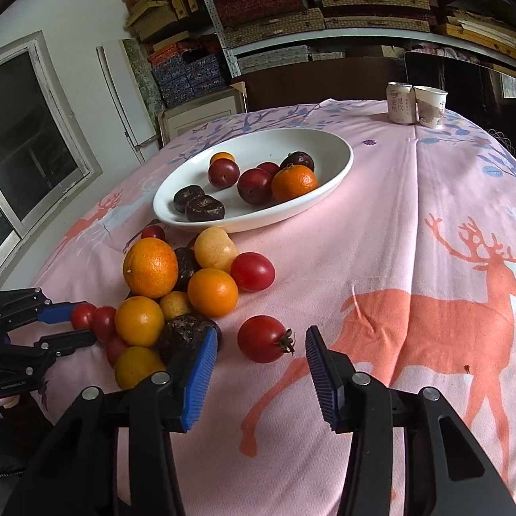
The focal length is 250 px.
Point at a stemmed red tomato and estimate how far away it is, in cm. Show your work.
Position in the image: (262, 338)
Opposite edges: (254, 316), (275, 361)
Size in the image = sqrt((275 - 254)^2 + (361 - 316)^2) = 50 px
Actual size ≈ 2.9 cm
Distance = focal length * actual size / size in the image = 250 * 2.9 / 50 = 14.5 cm
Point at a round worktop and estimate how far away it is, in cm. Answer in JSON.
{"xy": [439, 222], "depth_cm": 18.2}
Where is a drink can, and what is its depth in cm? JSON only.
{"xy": [399, 103], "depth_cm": 34.8}
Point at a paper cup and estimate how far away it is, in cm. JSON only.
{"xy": [431, 106], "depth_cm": 30.8}
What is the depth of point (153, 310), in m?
0.15
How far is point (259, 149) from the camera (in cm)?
36.5
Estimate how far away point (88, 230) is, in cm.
38.2
